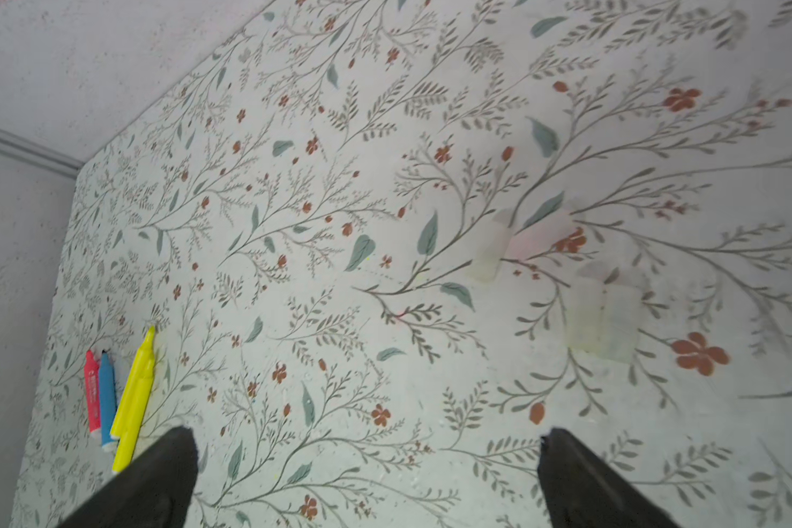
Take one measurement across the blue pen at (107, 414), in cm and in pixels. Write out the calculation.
True span ≈ 11.9 cm
Edges: (104, 350), (110, 450)
Span in pixels = √((110 - 104)² + (450 - 350)²) = 100 px
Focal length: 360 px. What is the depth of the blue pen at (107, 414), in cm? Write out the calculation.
Distance from the camera = focal length × true span / span in pixels = 360 × 11.9 / 100 = 42.8 cm
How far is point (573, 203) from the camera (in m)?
0.21
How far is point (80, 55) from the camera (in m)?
0.55
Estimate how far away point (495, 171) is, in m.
0.25
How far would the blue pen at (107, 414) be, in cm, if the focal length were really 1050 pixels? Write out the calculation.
Distance from the camera = focal length × true span / span in pixels = 1050 × 11.9 / 100 = 125.0 cm
